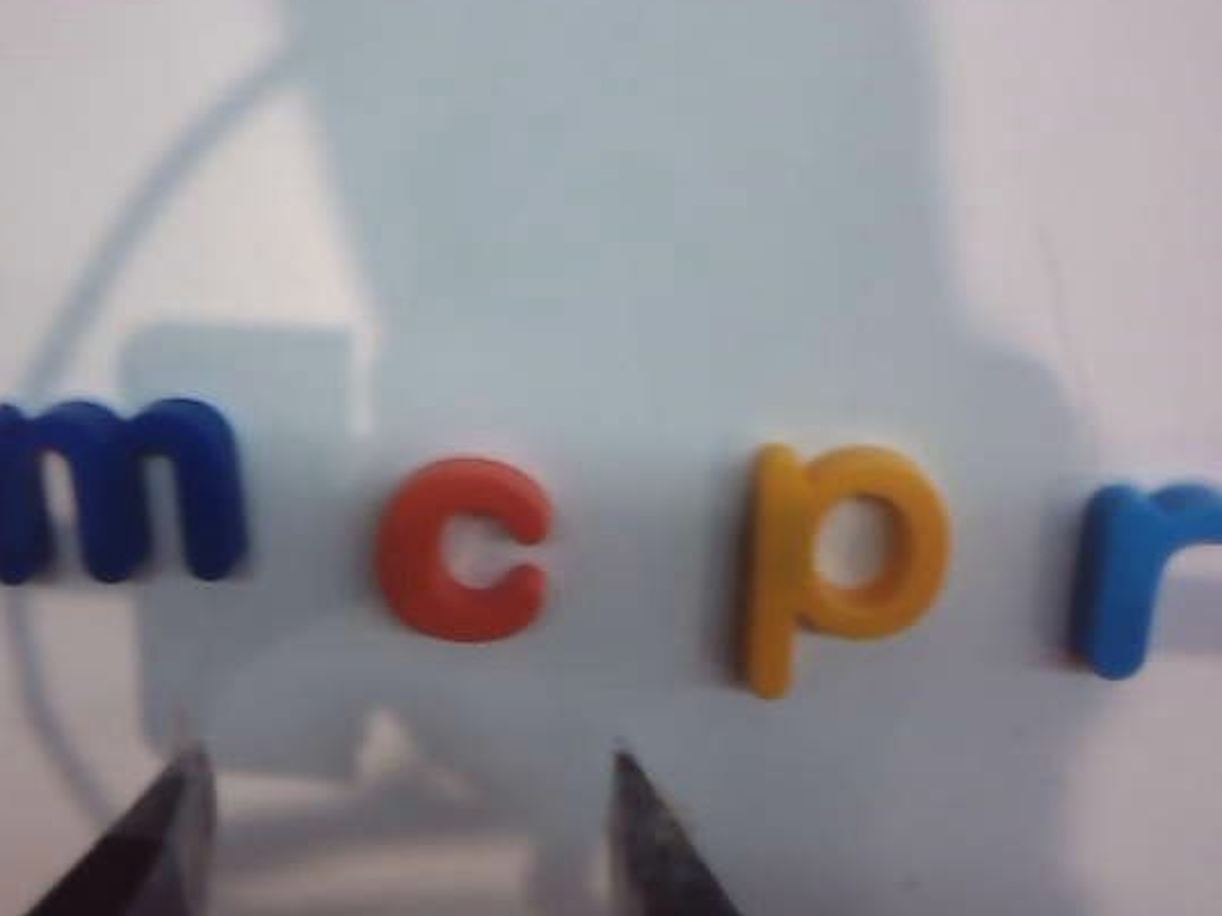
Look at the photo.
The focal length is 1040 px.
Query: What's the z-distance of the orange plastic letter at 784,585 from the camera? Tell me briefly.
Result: Roughly 12.8cm from the viewpoint.
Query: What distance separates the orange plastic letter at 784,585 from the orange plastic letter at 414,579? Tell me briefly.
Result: Around 4.6cm.
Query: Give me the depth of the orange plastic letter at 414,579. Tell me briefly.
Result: Depth: 13.3cm.
